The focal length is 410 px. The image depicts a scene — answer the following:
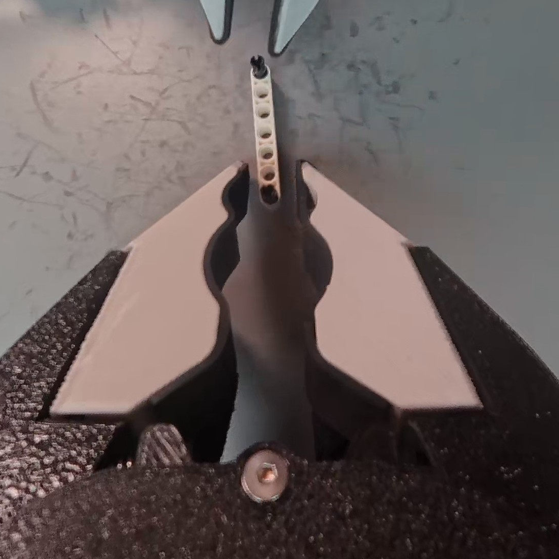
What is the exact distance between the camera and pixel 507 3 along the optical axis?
0.144 metres

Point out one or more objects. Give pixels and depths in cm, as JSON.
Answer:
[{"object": "black pin", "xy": [258, 64], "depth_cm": 14.5}, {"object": "thin white beam", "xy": [263, 130], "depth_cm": 14.8}]

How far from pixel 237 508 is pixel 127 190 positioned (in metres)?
0.132

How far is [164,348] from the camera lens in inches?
2.97

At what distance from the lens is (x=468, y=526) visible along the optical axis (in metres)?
0.053

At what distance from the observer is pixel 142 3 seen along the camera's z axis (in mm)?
158

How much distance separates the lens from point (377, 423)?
0.073m

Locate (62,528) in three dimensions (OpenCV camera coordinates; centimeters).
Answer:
(-2.5, 2.7, 5.3)

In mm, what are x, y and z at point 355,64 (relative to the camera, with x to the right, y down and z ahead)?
(30, -86, 149)

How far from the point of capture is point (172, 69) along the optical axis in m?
0.156

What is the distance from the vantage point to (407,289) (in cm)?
8.7

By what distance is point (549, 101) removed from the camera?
0.142 metres
